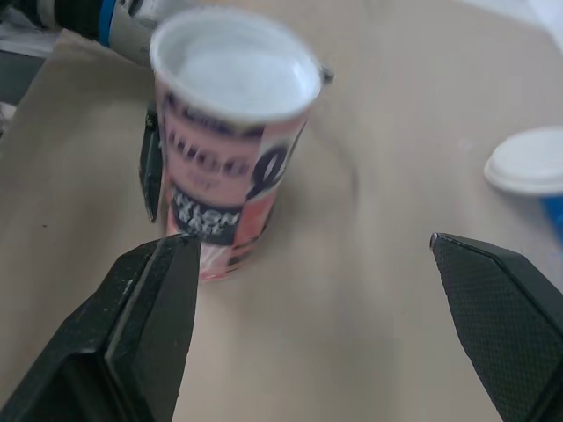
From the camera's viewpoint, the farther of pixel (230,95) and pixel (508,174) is pixel (508,174).
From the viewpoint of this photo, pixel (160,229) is 0.241 m away.
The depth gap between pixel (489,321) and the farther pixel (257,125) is 0.059 m.
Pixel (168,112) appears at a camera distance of 0.140 m.
